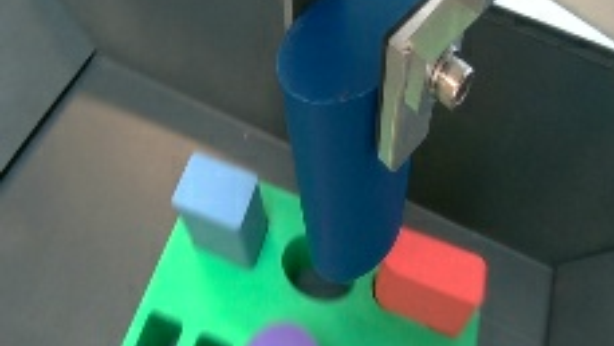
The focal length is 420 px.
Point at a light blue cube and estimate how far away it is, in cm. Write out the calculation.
Location: (221, 205)
Endpoints: (178, 189), (267, 227)
Span in pixels = √((267 − 178)² + (227 − 189)²) = 97 px
True span ≈ 6.6 cm
Distance = focal length × true span / span in pixels = 420 × 6.6 / 97 = 28.6 cm
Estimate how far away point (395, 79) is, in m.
0.113
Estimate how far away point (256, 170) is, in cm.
39.8
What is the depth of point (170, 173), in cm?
39.8
